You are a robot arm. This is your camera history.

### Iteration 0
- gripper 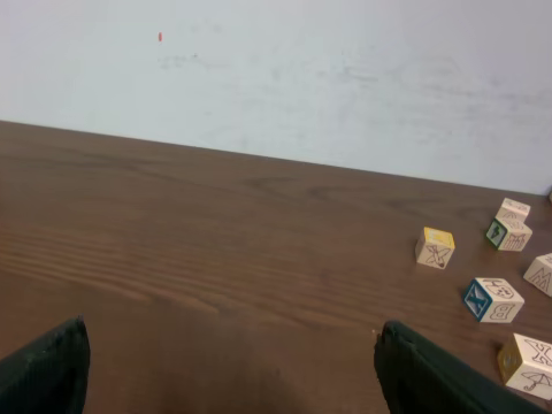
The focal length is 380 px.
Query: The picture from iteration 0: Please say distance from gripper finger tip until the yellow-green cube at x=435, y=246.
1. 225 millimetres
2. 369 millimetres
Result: 2

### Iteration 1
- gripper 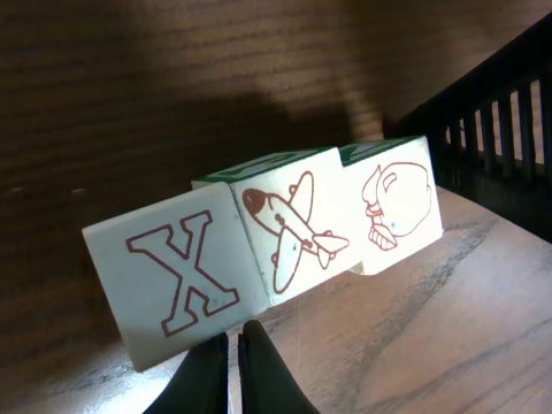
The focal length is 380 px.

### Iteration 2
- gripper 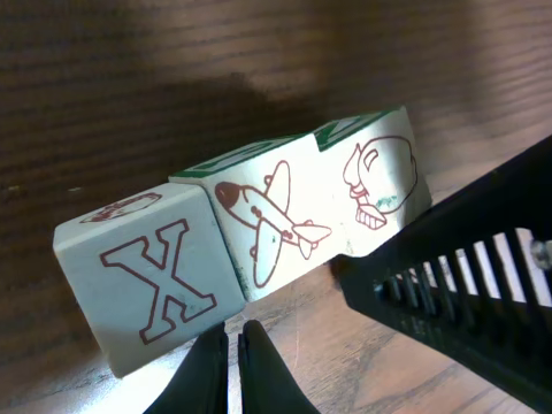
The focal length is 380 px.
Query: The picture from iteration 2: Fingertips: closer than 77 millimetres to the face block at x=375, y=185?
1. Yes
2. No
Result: 1
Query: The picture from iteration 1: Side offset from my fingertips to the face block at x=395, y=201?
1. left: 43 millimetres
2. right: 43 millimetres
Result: 2
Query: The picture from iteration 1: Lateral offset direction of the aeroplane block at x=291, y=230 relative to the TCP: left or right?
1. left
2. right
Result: 2
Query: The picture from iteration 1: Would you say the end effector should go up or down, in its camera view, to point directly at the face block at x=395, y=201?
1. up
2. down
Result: 1
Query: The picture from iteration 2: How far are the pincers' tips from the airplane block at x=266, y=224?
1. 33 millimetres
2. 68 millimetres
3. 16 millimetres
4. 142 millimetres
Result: 1
